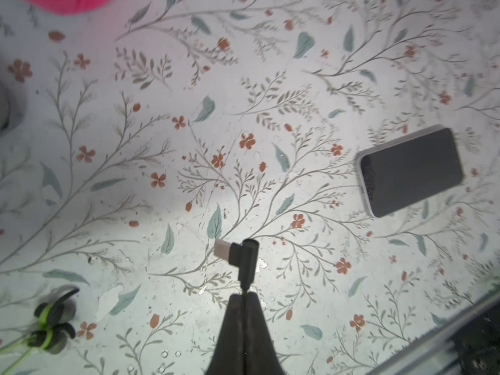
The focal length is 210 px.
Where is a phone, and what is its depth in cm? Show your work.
Pixel: (408, 168)
Opposite edges: (398, 138), (420, 200)
Apparent size = √((420 − 398)² + (200 − 138)²) = 66 px
Physical size ≈ 7.5 cm
Distance from the camera = focal length × physical size / apparent size = 210 × 7.5 / 66 = 23.9 cm
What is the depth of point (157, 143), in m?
0.192
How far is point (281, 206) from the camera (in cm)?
21.7
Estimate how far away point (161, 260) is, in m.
0.191
